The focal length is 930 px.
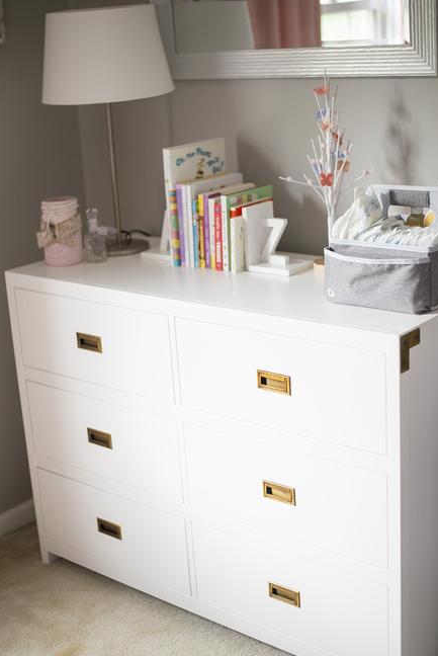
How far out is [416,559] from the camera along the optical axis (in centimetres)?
195

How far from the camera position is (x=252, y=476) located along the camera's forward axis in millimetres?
2115

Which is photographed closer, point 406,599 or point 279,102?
point 406,599

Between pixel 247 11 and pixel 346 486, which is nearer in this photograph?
pixel 346 486

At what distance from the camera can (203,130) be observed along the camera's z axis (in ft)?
8.59

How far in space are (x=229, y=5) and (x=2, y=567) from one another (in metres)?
1.69

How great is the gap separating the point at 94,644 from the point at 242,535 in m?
0.50

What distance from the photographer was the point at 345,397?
1.89 metres

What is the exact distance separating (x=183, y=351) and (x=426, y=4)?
0.94 metres

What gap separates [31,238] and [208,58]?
0.79 metres

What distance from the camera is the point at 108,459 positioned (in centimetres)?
243

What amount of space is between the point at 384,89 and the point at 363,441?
85 centimetres

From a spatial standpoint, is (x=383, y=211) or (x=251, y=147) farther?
(x=251, y=147)

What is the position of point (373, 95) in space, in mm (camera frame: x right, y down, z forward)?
(368, -552, 2218)

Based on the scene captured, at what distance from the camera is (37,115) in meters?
2.78

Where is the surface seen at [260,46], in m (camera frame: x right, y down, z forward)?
(0.11, -0.72, 2.38)

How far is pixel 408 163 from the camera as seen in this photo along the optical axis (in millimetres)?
2208

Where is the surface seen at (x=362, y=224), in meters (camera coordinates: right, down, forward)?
(0.31, -0.22, 2.01)

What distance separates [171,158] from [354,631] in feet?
3.92

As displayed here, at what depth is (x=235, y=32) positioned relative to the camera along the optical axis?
7.95ft

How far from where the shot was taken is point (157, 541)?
7.85ft
